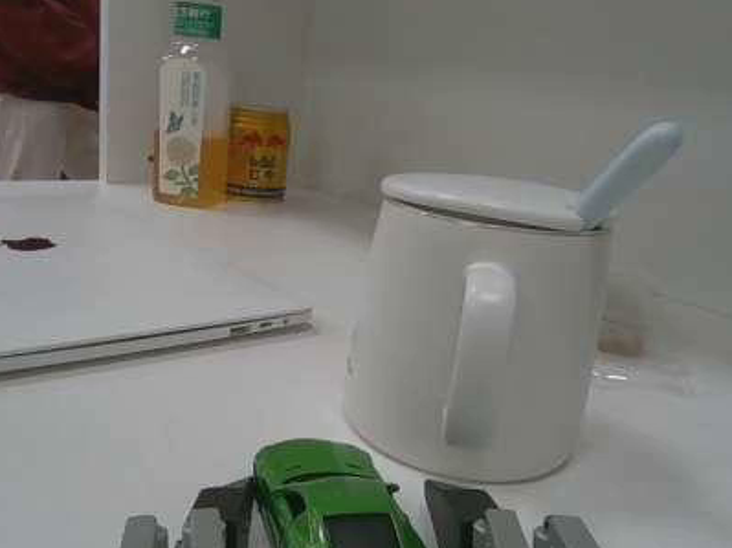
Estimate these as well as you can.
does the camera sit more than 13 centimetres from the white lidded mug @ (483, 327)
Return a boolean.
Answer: true
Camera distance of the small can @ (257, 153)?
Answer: Around 70.0 centimetres.
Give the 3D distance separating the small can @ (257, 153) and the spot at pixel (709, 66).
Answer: Straight line: 38.3 centimetres.
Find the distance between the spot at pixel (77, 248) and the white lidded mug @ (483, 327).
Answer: About 30.6 centimetres apart.
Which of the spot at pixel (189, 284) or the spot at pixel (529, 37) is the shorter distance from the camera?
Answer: The nearer one is the spot at pixel (189, 284).
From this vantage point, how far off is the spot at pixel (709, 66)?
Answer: The camera is 52.8 centimetres from the spot at pixel (709, 66).
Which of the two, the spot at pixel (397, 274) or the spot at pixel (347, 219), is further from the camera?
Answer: The spot at pixel (347, 219) is farther.
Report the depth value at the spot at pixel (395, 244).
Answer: Somewhere near 24.9 centimetres.
